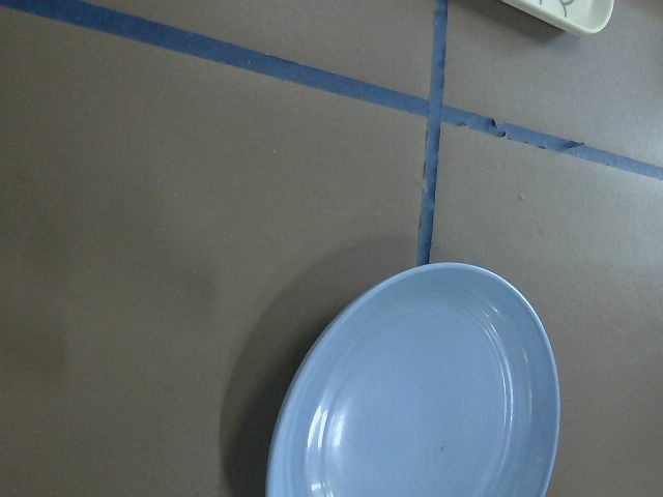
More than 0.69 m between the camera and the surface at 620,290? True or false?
false

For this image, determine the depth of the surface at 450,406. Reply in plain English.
Its depth is about 0.287 m.

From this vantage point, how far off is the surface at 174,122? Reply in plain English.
0.207 m, roughly.

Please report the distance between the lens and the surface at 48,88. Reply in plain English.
It's 0.184 m away.

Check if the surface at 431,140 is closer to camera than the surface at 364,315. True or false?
false

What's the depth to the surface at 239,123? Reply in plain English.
The camera is 0.221 m from the surface at 239,123.

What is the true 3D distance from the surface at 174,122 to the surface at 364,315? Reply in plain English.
I'd say 0.125 m.

